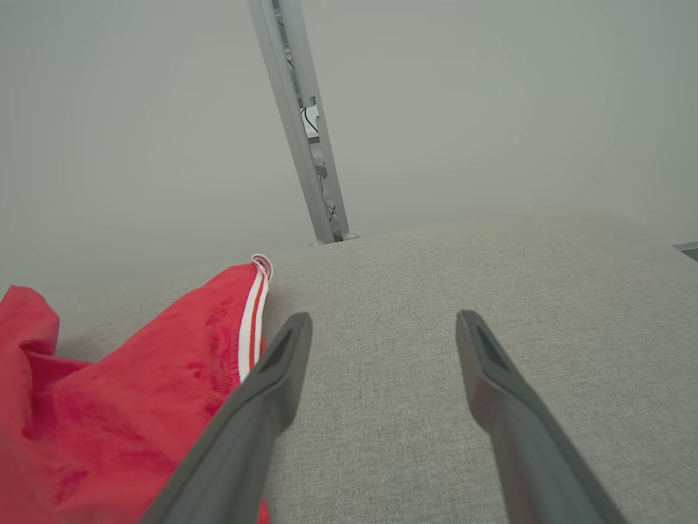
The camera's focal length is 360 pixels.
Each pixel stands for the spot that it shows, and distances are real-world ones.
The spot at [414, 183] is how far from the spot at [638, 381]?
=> Roughly 57.3 cm in a straight line.
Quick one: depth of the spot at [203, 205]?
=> Somewhere near 72.6 cm.
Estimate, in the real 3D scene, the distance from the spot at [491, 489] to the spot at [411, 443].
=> They're about 4.7 cm apart.
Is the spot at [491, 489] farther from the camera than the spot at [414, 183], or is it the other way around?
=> I'd go with the spot at [414, 183].
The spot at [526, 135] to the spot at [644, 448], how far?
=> 63.5 cm or so.
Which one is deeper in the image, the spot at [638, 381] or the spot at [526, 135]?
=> Looks like the spot at [526, 135].
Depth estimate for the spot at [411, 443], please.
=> Roughly 19.2 cm.
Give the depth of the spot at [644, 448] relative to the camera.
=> The camera is 16.5 cm from the spot at [644, 448].
